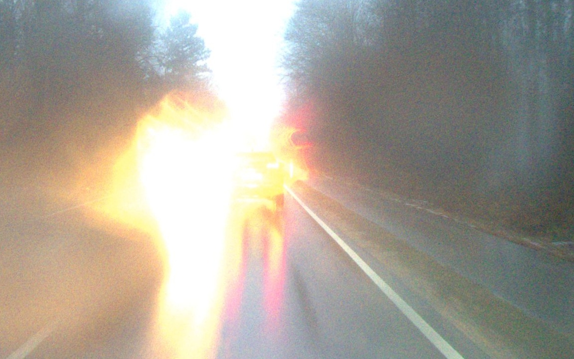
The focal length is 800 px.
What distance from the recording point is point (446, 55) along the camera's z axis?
1767 inches

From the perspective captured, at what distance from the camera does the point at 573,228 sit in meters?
21.8

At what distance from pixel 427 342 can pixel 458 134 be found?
3588cm

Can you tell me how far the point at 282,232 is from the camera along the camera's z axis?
21086mm

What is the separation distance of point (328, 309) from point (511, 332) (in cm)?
171

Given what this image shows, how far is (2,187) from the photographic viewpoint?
4015 cm

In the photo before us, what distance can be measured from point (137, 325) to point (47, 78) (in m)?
49.7

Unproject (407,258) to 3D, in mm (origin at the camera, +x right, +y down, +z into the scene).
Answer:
(1818, 1137, 12186)

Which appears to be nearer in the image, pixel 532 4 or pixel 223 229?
pixel 223 229

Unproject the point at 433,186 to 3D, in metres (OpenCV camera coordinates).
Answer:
(6.95, 0.29, 38.35)

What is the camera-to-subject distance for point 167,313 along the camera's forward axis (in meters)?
7.64

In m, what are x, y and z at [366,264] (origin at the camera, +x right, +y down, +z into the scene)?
(1.11, 1.12, 11.24)

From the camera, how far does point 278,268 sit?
21.2 m

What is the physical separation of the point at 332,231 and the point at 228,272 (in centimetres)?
571

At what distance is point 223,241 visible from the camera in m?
21.0

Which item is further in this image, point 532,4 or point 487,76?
point 532,4

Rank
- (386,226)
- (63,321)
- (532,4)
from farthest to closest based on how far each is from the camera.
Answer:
(532,4) > (386,226) > (63,321)

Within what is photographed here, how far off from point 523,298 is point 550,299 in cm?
32

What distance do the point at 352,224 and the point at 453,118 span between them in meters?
28.2

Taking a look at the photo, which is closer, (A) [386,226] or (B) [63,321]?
(B) [63,321]

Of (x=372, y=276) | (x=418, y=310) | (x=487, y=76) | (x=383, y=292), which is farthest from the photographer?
(x=487, y=76)

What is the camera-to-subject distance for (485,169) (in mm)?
40649

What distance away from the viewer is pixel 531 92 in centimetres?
3118
